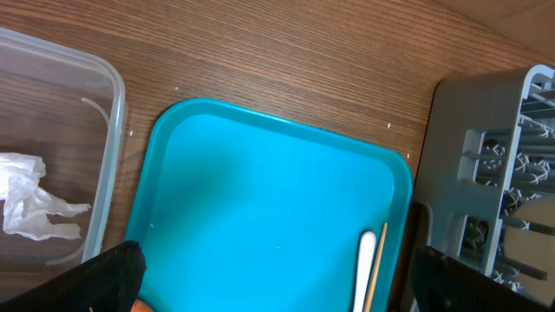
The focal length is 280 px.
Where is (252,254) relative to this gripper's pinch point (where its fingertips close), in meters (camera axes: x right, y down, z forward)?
(-0.026, 0.069, 0.201)

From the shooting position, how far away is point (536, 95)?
33.1 centimetres

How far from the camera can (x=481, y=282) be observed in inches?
2.66

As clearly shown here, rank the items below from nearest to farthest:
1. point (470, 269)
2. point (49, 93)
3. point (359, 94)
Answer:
point (470, 269) < point (49, 93) < point (359, 94)

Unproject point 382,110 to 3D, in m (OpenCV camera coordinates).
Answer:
(0.130, -0.058, 0.348)

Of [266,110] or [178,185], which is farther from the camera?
[266,110]

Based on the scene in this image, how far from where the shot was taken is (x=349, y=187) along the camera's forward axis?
1.092 ft

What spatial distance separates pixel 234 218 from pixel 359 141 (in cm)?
16.3

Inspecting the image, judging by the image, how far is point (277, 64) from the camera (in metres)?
0.30

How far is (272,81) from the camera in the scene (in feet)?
0.99

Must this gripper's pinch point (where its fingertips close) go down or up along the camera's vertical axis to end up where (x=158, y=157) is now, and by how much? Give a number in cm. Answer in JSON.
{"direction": "up", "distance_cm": 3.3}

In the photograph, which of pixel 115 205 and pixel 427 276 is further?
pixel 115 205

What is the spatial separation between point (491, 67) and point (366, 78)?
21.8 cm

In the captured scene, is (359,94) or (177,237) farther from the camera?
(359,94)

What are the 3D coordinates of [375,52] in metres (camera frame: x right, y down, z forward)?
(0.118, -0.127, 0.341)

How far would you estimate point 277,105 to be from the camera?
303 mm

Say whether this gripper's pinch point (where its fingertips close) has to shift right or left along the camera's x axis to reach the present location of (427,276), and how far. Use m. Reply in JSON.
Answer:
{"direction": "right", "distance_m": 0.047}

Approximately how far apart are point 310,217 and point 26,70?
0.964 feet

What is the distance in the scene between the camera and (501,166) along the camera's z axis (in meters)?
0.28

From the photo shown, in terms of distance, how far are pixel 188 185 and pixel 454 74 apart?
0.38 m

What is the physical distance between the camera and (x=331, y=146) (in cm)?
32.2

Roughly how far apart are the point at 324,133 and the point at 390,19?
0.17 metres

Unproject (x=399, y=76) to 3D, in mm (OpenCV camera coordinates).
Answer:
(153, -102, 355)

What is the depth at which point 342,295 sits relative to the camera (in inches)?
13.20

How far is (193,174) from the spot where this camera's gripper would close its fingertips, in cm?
19.7

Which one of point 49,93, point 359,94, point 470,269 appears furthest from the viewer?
point 359,94

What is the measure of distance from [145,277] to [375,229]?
0.851ft
